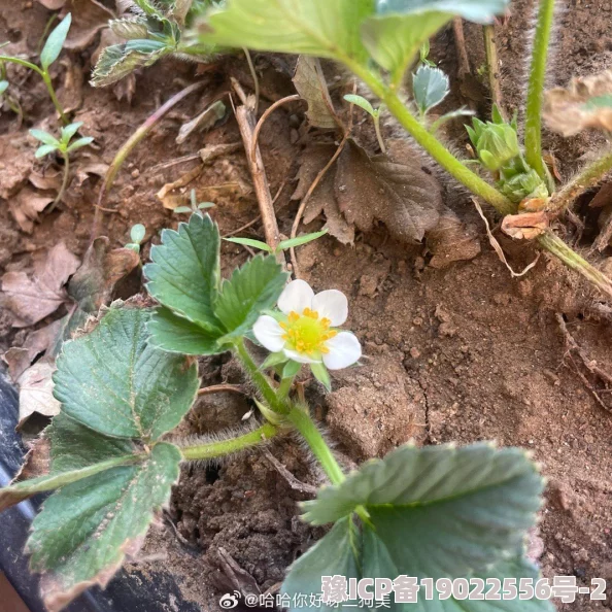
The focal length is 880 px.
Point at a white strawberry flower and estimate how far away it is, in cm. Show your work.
Location: (309, 328)
Opposite edges: (263, 314), (361, 348)
Apparent span = √((361 - 263)² + (348 - 314)²) = 104 px
Physical span ≈ 2.4 cm
Distance = focal length × physical span / apparent span = 880 × 2.4 / 104 = 20.3 cm
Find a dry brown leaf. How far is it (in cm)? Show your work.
Location: (386, 194)
Opposite edges: (338, 169), (438, 219)
Apparent span = √((438 - 338)² + (219 - 169)²) = 112 px
Physical span ≈ 3.0 cm
Distance = focal length × physical span / apparent span = 880 × 3.0 / 112 = 23.6 cm
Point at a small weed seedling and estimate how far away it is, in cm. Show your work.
Location: (61, 149)
Opposite edges: (51, 210), (63, 128)
Apparent span = √((63 - 51)² + (210 - 128)²) = 83 px
Physical span ≈ 2.4 cm
Distance = focal length × physical span / apparent span = 880 × 2.4 / 83 = 25.4 cm
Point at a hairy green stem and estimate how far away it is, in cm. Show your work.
Location: (433, 142)
Opposite edges: (346, 60), (511, 212)
Apparent span = √((511 - 346)² + (212 - 60)²) = 224 px
Physical span ≈ 5.3 cm
Distance = focal length × physical span / apparent span = 880 × 5.3 / 224 = 20.8 cm
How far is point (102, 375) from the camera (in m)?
0.207
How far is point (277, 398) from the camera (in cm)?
20.7
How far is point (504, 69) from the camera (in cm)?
23.8
